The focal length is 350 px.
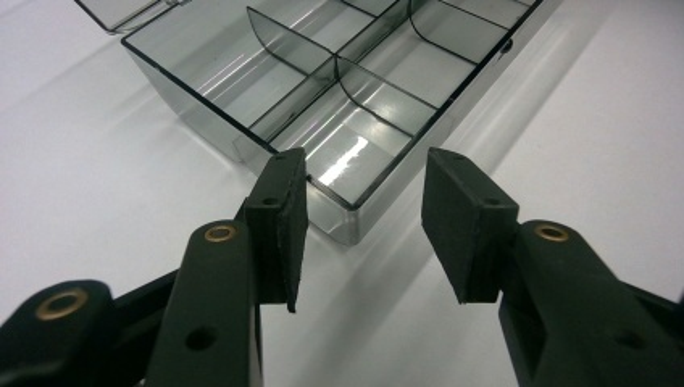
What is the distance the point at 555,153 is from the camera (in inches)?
6.03

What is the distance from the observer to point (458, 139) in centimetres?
16.0

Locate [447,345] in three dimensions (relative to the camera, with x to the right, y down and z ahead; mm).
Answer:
(37, 52, 119)

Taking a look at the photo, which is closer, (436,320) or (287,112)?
(436,320)

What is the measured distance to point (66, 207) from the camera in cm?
15.6

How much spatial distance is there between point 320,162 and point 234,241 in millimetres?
90

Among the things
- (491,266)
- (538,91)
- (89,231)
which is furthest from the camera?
(538,91)

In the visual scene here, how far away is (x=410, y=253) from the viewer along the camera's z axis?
13.5cm

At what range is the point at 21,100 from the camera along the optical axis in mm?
191

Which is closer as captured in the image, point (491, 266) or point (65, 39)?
point (491, 266)

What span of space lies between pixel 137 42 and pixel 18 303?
11.4 cm

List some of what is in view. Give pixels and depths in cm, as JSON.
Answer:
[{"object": "box", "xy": [347, 89], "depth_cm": 17.3}]

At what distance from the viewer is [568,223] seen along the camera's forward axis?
0.137 metres

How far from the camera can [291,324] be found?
125mm

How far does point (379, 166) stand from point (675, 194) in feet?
0.392

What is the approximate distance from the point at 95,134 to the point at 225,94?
2.67 inches

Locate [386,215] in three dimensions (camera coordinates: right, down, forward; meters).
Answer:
(0.019, 0.009, 0.144)

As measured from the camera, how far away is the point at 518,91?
0.173 metres
